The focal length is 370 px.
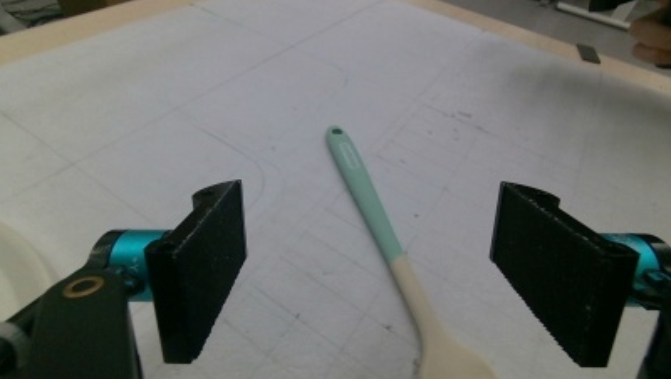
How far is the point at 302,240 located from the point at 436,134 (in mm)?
135

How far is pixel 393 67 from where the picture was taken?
32.5 cm

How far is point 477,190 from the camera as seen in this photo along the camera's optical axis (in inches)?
8.96

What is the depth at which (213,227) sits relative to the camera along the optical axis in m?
0.080

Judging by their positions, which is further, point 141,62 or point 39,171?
point 141,62

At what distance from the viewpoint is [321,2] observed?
16.21 inches

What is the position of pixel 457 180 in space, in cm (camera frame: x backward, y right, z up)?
(-23.2, 7.8, 0.6)

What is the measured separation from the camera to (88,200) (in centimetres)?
18.8

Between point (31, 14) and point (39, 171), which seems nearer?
point (39, 171)

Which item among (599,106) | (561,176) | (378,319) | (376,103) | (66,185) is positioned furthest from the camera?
(599,106)

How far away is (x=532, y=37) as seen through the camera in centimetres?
45.0

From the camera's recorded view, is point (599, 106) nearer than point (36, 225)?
No

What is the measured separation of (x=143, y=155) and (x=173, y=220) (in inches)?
2.20

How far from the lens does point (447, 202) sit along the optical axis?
0.714ft

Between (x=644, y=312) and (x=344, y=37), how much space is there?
30.9cm

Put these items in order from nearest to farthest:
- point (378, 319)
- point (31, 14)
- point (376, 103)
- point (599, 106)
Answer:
point (378, 319), point (376, 103), point (599, 106), point (31, 14)

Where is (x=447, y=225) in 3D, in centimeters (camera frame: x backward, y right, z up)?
(-20.5, 6.3, -2.0)

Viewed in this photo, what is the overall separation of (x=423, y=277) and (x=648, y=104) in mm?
314

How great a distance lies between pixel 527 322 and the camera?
170mm

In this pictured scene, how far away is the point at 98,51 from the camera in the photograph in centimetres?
28.6

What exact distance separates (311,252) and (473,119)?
7.00 inches

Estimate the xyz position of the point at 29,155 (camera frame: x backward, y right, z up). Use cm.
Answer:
(-20.4, -17.4, 2.0)

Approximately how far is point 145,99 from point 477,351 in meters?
0.253
